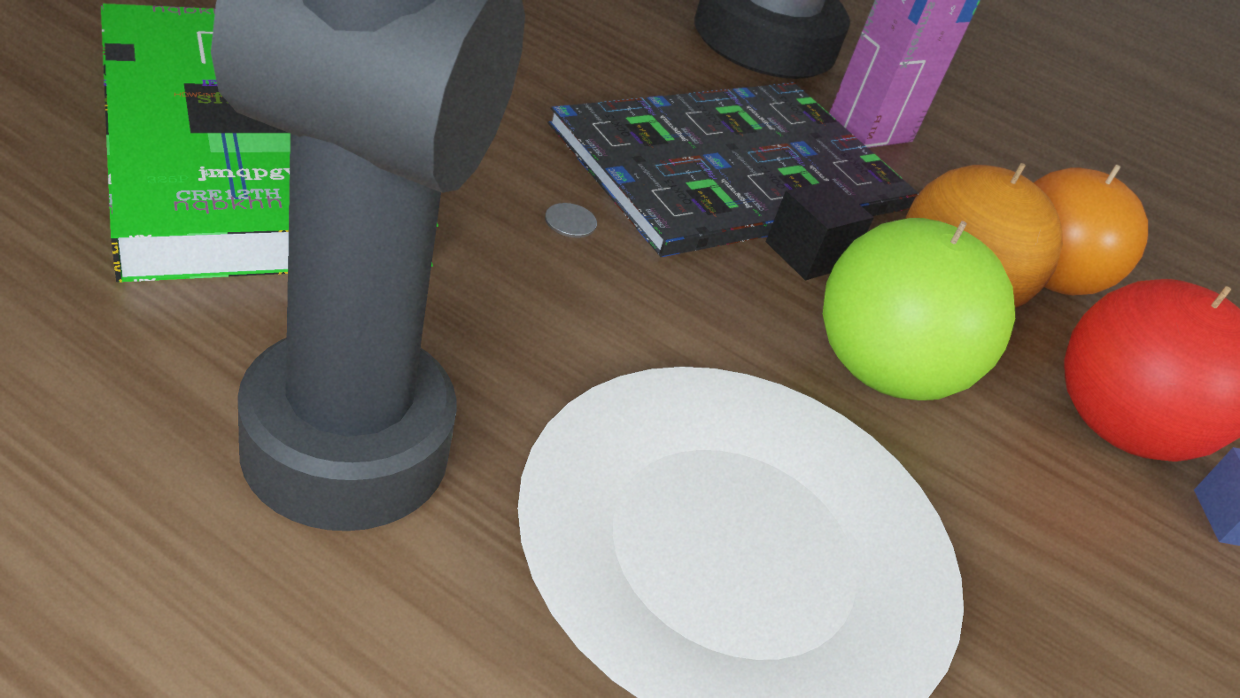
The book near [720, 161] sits 0.576 m from the camera.
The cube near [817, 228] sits 0.515 m from the camera.
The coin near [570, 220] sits 0.519 m from the camera.
